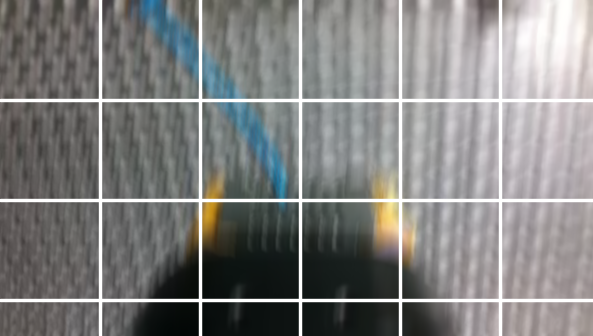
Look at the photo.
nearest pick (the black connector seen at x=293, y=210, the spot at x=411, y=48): black connector seen at x=293, y=210
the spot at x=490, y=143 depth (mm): 271
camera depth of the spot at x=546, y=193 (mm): 272
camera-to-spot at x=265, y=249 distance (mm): 86
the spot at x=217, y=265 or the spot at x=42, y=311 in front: spot at x=217, y=265
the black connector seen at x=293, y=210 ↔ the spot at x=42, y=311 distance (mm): 374
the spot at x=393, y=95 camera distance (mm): 275
